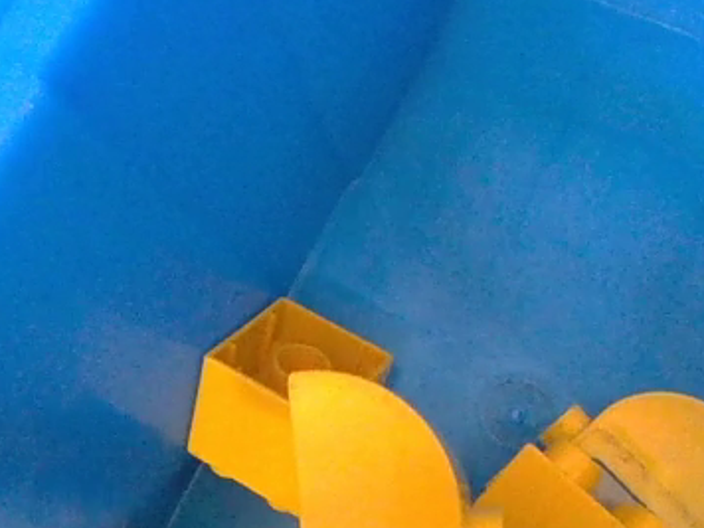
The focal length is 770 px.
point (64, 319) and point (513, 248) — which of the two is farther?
point (513, 248)

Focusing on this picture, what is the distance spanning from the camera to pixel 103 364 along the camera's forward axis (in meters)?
0.13

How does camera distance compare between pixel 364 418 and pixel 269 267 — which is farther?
pixel 269 267

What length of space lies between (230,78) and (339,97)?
0.04m

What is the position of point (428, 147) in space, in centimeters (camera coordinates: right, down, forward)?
(2.0, -3.0, 20.3)

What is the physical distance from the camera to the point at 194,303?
0.495 feet

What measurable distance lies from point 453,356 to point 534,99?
7.1 cm

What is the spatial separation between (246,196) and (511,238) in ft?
0.24

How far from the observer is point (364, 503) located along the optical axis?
8.5cm

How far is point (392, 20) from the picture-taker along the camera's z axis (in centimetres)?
17.9

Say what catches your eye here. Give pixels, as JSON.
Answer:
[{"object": "square yellow-orange brick", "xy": [287, 370]}]

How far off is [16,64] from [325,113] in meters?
0.08

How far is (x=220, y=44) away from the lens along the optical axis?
125mm

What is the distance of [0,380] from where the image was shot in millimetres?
111

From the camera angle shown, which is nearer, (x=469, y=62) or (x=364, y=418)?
(x=364, y=418)

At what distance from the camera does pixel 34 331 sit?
0.11 m

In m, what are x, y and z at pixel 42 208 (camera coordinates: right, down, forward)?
(-0.040, -0.007, 0.104)

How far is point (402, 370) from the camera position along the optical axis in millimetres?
187
